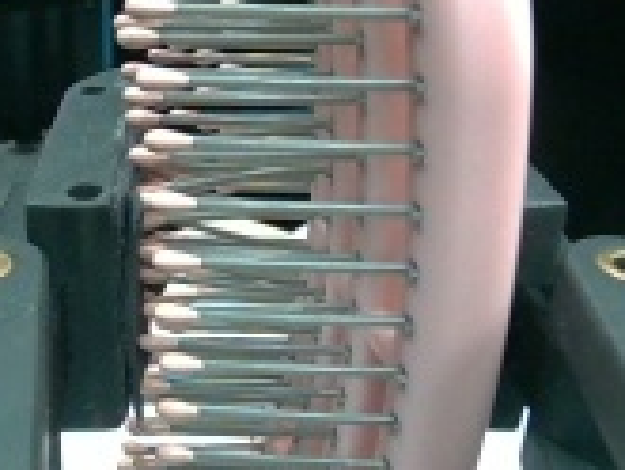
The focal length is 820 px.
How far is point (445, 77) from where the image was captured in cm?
7.7

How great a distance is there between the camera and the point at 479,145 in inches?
3.05

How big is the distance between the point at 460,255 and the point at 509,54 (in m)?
0.019

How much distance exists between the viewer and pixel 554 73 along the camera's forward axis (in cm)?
114.3

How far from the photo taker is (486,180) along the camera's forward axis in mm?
78

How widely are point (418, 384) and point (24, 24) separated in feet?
8.137

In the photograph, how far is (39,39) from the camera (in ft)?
7.803

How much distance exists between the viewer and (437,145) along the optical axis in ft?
0.257

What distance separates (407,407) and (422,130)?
2.8 cm

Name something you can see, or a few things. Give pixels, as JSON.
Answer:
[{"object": "brush", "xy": [350, 172]}]

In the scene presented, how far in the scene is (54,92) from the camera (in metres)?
2.492

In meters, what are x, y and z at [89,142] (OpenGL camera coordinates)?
(-0.026, 0.011, -0.091)

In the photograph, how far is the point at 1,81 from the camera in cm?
232.3

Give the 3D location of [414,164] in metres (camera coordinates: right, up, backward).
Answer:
(0.010, 0.007, -0.081)
